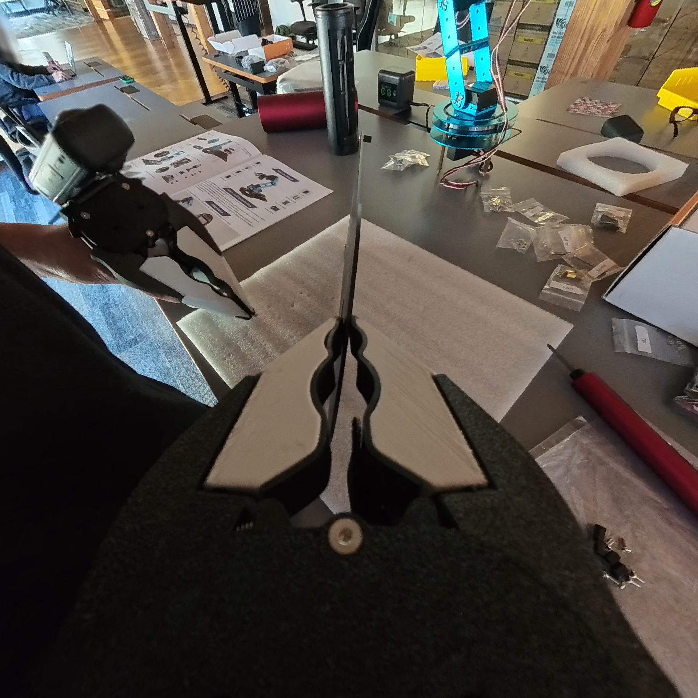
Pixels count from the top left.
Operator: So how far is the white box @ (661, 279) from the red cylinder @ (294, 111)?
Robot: I get 65.9cm.
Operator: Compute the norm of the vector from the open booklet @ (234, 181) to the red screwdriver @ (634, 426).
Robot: Close to 61.7cm.
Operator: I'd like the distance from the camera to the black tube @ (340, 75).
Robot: That's 45.9cm.
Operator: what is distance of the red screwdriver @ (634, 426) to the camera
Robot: Close to 21.9cm.
